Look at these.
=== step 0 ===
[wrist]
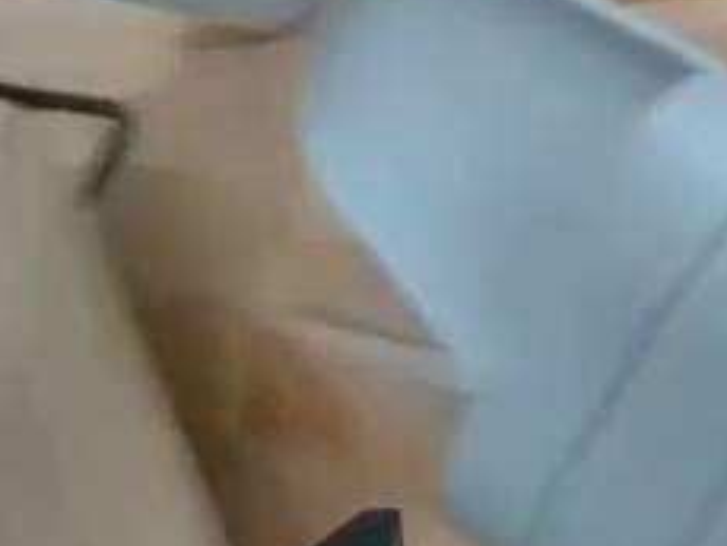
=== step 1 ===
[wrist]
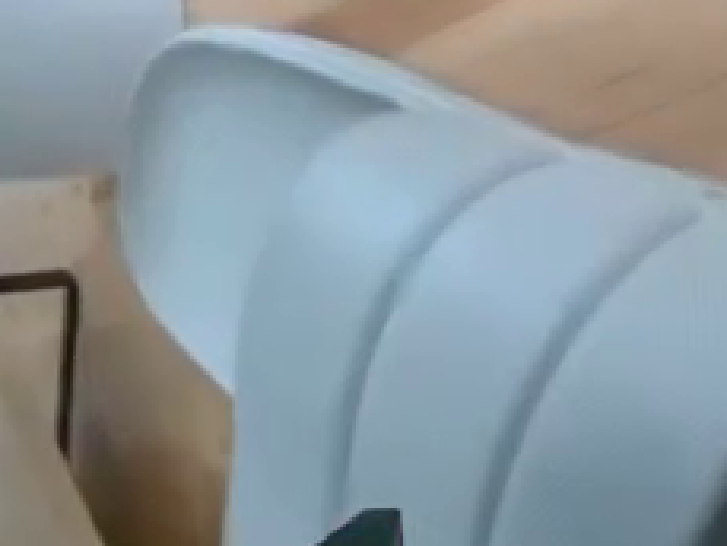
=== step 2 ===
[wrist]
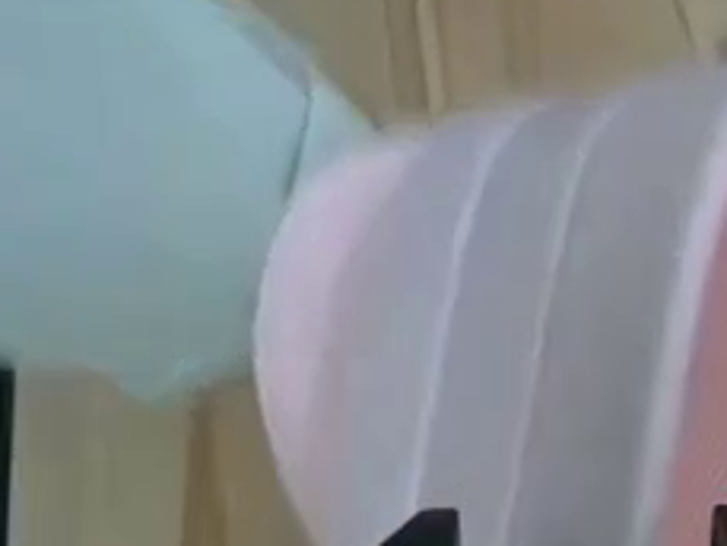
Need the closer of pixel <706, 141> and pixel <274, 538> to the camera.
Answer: pixel <706, 141>
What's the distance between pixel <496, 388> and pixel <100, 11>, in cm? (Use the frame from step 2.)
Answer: 15.3 cm
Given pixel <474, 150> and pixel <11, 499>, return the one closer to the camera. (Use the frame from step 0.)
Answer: pixel <474, 150>
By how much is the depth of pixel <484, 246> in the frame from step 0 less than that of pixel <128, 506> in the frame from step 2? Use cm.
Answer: 10.5 cm
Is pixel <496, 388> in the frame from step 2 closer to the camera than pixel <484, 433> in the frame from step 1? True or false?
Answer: false
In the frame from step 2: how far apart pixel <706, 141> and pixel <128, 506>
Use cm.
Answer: 27.8 cm
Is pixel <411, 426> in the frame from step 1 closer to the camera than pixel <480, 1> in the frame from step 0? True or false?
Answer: true
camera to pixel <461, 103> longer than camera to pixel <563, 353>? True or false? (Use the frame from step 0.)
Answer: true
